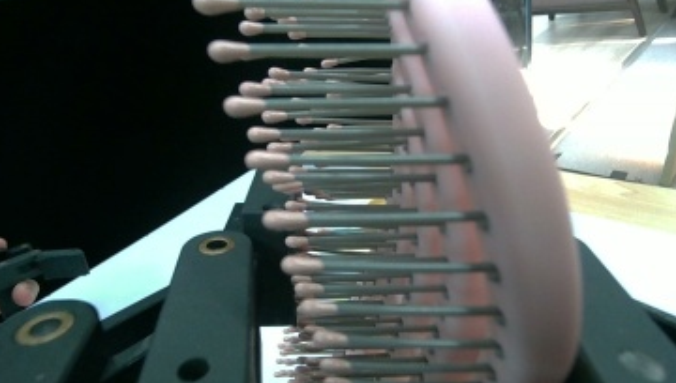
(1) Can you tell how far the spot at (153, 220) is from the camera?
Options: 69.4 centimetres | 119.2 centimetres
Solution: 119.2 centimetres
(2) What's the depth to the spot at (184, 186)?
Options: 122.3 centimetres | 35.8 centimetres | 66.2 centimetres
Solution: 122.3 centimetres
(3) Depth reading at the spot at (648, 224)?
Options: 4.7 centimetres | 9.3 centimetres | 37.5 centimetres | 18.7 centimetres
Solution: 37.5 centimetres
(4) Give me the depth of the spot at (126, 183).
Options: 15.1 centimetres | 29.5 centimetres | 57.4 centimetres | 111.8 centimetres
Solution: 111.8 centimetres
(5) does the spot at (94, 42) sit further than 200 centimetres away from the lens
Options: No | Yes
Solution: No
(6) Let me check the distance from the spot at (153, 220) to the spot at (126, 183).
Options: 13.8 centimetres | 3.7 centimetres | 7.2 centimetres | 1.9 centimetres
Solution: 13.8 centimetres
